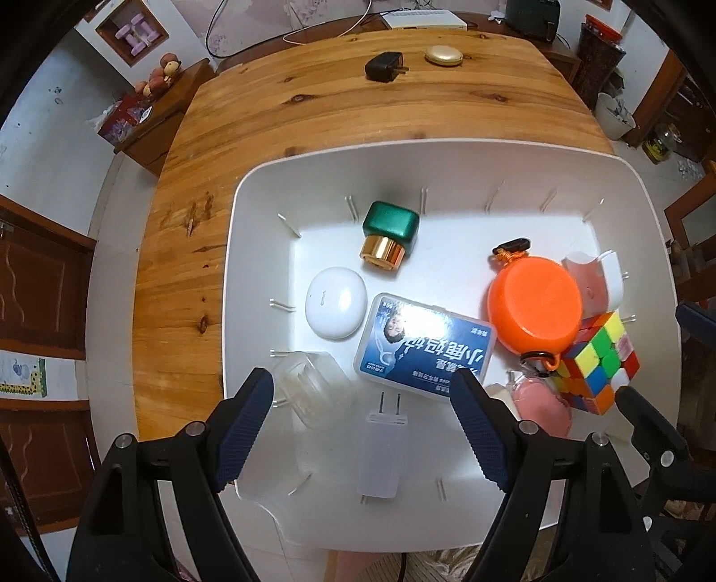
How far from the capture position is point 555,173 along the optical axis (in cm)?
15.2

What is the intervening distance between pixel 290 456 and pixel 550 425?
0.206 meters

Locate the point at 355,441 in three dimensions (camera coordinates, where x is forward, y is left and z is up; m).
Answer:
(0.196, 0.003, -0.111)

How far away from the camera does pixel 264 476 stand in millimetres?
150

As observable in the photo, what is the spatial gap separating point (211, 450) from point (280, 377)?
13.4 cm

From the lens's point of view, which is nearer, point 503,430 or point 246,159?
point 503,430

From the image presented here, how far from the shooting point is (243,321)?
15.8 cm

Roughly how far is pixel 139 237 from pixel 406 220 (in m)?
1.662

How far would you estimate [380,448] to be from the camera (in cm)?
15.4

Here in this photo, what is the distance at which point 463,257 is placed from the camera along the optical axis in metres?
0.210

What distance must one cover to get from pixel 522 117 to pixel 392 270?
25.3cm

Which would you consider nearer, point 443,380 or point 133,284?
point 443,380

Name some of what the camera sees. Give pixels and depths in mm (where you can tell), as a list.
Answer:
- clear plastic box (313,390)
- white charger (385,448): 153 mm
- white bin (251,215): 172 mm
- wooden table (313,117): 270 mm
- black adapter (383,67): 246 mm
- green bottle (389,237): 189 mm

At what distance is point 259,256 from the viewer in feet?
0.596

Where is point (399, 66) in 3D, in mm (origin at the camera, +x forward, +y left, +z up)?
(257, -52, 300)

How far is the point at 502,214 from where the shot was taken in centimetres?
20.9

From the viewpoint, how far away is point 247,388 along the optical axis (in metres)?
0.092

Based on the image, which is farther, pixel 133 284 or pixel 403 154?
pixel 133 284
